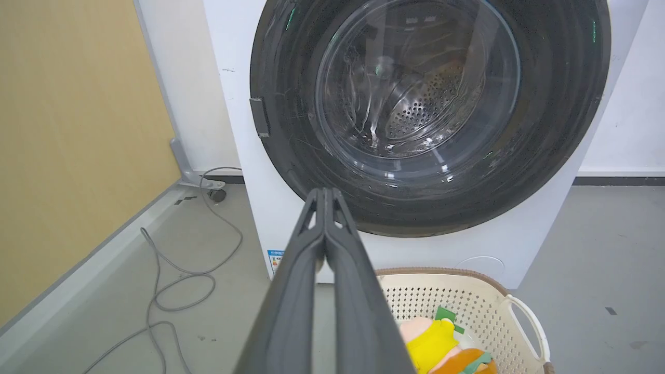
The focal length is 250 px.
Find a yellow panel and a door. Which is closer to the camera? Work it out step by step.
Yellow panel: pixel (78, 129), depth ≈ 66.8 cm
Door: pixel (290, 129), depth ≈ 41.4 cm
Compare the depths: 41.4 < 66.8
Closer: door
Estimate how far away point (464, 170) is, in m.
0.43
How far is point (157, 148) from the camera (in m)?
0.94
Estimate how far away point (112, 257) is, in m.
0.81
